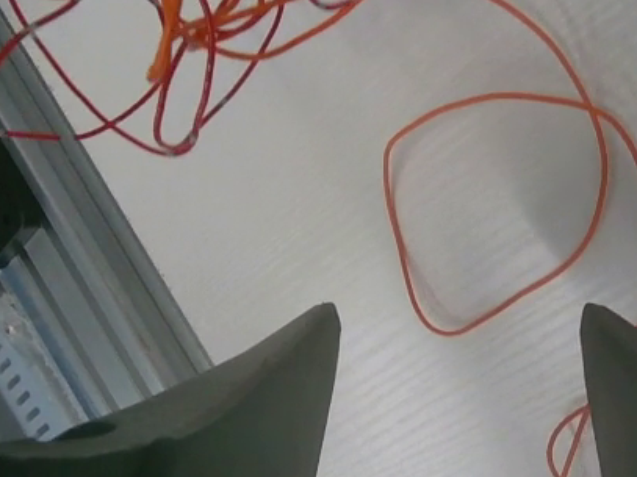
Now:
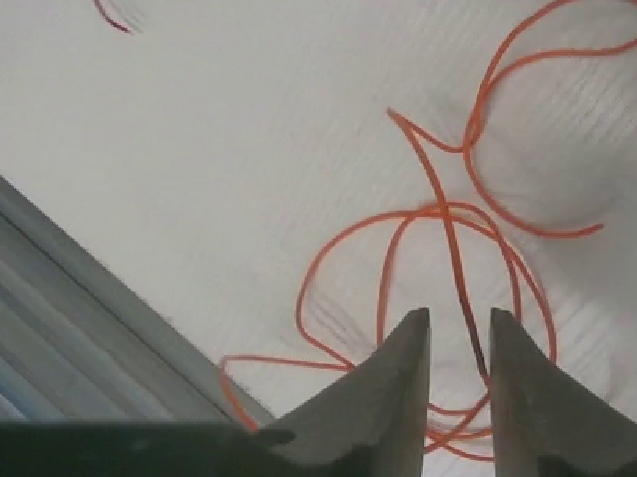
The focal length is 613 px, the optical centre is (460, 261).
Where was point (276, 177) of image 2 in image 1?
out of view
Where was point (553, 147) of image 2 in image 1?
out of view
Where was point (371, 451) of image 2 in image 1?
on the gripper
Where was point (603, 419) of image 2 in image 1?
on the gripper
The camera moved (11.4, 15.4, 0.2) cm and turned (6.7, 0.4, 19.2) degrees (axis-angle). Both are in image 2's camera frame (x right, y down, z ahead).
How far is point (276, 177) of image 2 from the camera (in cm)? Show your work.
Same point in image 1: out of view, so can't triangulate
Depth by eye ≈ 22.6 cm
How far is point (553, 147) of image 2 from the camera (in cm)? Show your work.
Same point in image 1: out of view, so can't triangulate
Depth by eye ≈ 19.1 cm
